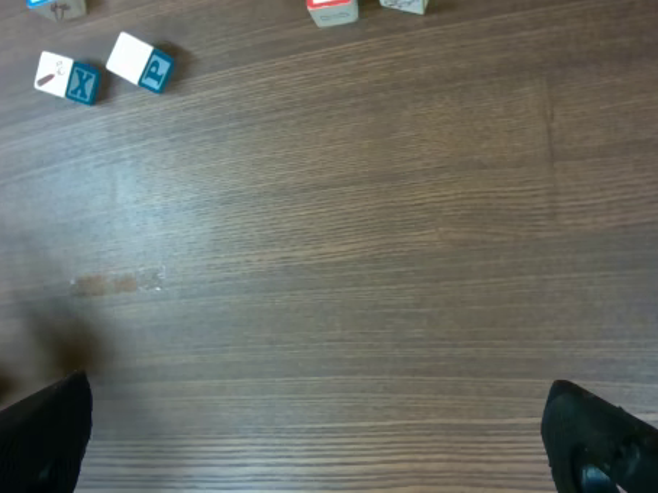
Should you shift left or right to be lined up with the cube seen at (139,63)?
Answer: left
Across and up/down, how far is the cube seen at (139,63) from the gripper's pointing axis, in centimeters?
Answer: 13 centimeters to the left, then 4 centimeters up
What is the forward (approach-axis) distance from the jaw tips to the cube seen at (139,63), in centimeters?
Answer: ~29 centimeters
